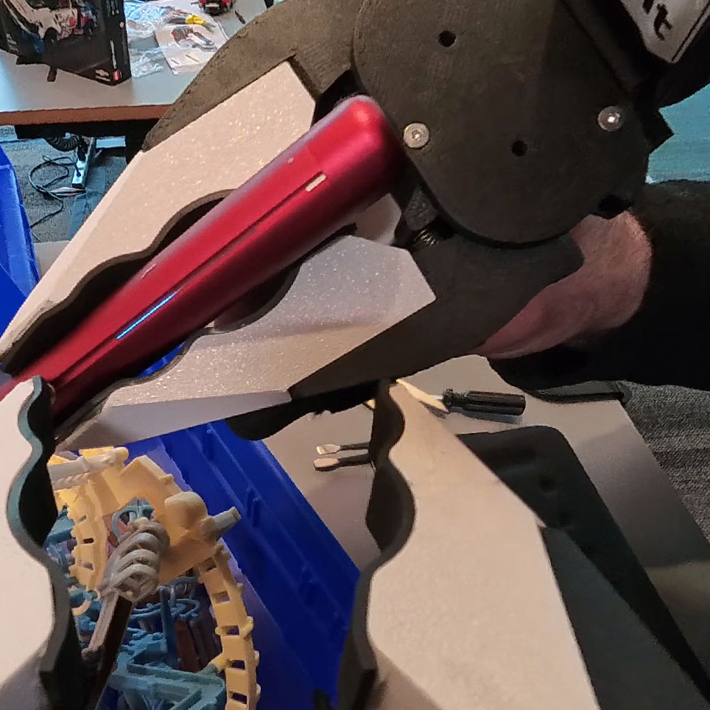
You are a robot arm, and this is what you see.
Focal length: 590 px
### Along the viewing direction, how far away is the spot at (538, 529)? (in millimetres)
94 mm

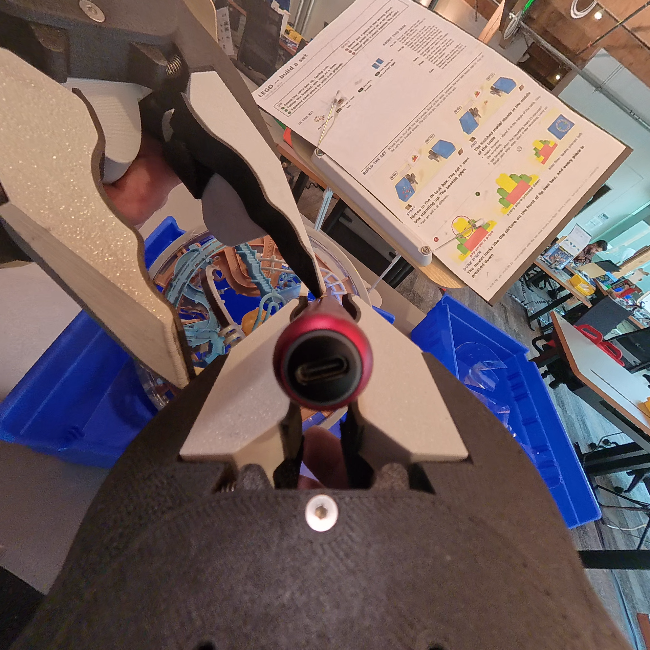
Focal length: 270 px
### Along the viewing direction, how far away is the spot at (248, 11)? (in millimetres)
3036 mm

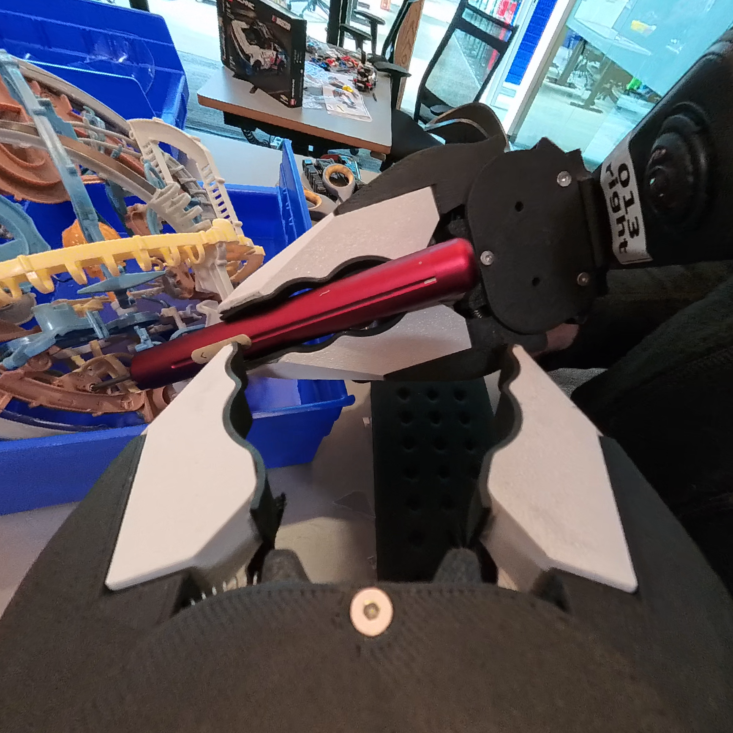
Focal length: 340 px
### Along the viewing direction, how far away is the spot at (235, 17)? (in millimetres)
1372 mm

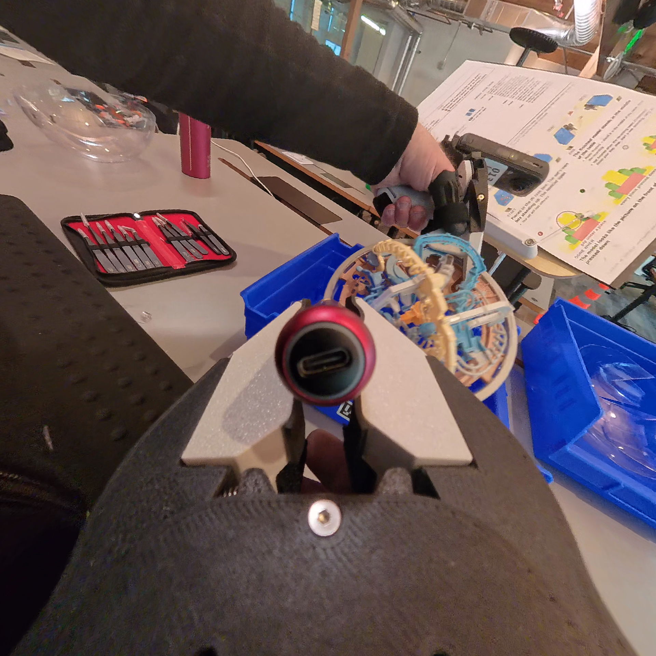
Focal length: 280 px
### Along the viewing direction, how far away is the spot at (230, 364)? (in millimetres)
89 mm

